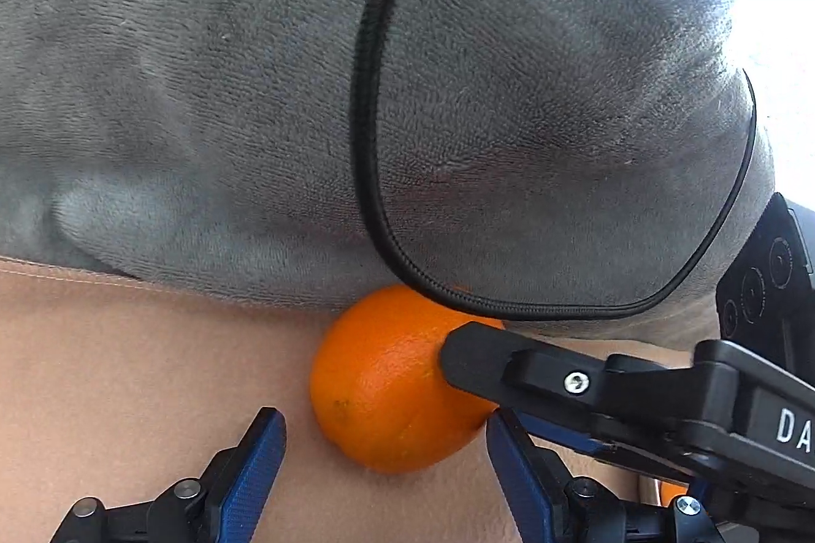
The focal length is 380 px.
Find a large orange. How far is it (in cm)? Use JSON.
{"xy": [386, 404], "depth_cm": 10.4}
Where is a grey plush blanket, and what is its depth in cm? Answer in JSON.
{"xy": [126, 89], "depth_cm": 7.2}
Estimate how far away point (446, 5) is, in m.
0.063
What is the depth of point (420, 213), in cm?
12.3
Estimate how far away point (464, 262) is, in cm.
15.0
